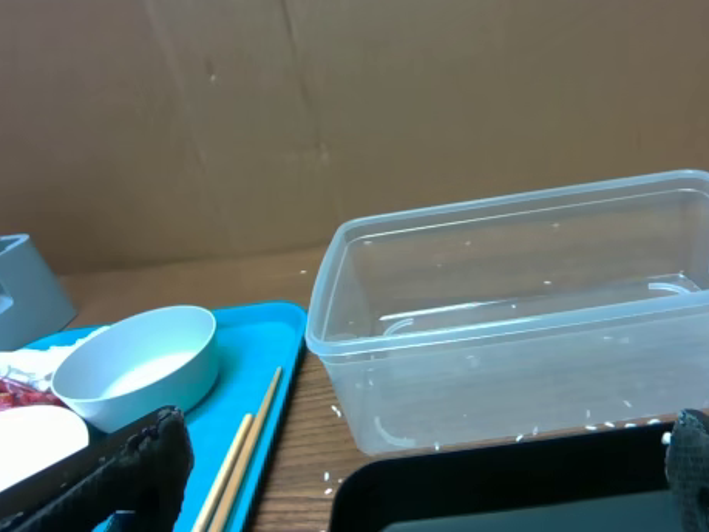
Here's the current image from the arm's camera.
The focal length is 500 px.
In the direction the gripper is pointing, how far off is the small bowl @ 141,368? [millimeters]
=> roughly 289 millimeters
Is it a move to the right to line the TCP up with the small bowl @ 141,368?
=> no
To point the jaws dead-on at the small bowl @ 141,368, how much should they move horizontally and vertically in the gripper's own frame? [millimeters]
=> left 258 millimeters / down 210 millimeters
